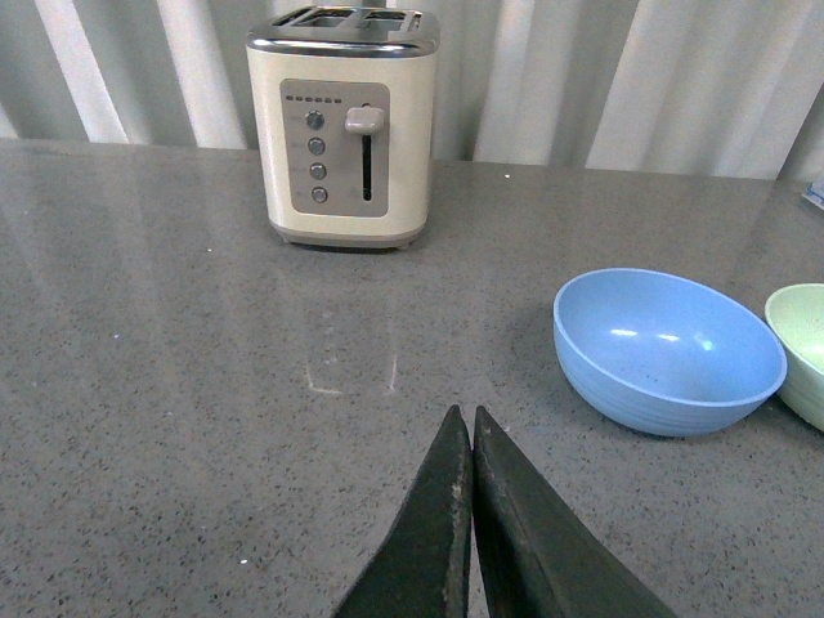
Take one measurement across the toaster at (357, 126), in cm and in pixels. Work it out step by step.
Actual size ≈ 14.1 cm
Edges: (258, 126), (430, 126)
Apparent size = 430 - 258 = 172 px
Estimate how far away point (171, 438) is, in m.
0.299
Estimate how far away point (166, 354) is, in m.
0.360
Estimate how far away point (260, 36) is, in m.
0.387
